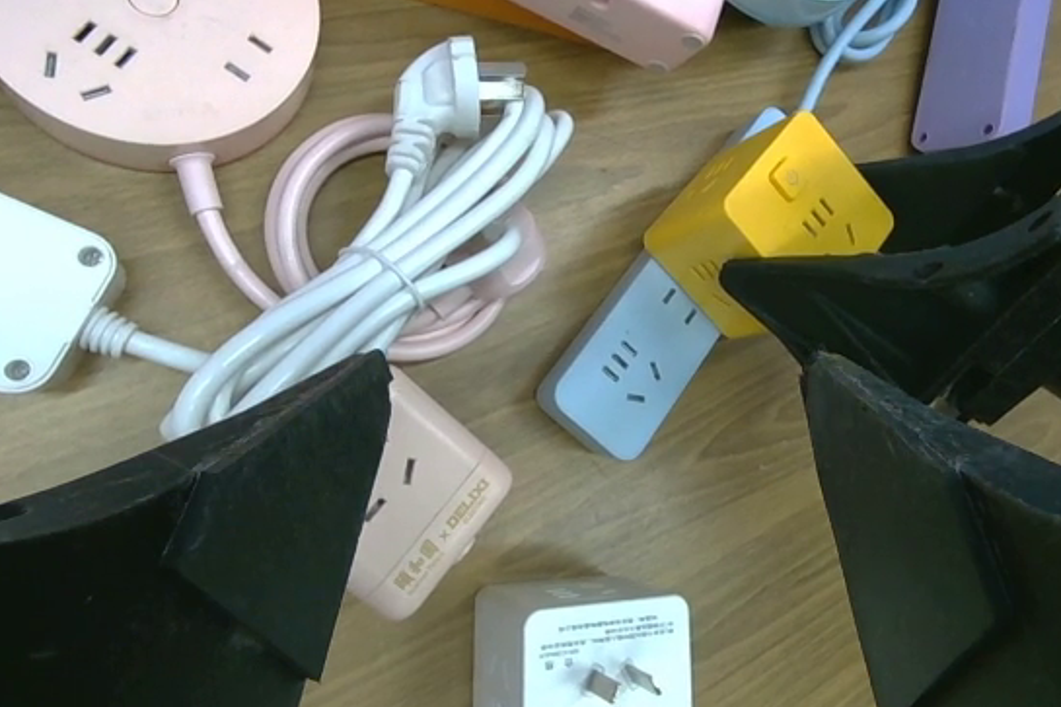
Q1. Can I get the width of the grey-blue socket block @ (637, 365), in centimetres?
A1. Just about 4.8 cm.

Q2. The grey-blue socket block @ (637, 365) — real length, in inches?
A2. It comes to about 2.8 in.

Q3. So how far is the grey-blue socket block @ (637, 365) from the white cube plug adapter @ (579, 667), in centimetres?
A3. Straight line: 10.9 cm.

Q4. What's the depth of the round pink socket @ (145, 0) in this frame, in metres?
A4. 0.237 m or so.

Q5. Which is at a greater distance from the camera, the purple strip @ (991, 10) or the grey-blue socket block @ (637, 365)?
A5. The purple strip, it's more distant.

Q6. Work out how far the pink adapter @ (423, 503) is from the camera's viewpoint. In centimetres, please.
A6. I'd say 22.5 cm.

